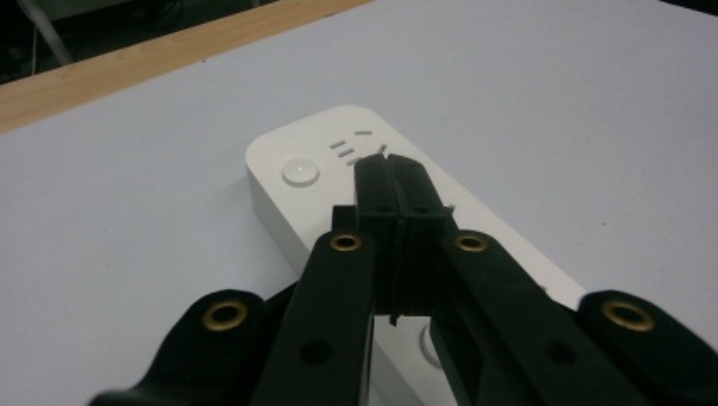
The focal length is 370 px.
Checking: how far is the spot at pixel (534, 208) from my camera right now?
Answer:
18.5 centimetres
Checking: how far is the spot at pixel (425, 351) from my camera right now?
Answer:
10.7 centimetres
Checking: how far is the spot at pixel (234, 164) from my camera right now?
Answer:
19.8 centimetres
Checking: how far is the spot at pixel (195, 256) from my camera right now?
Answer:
16.2 centimetres
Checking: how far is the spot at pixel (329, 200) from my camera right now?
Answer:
14.3 centimetres
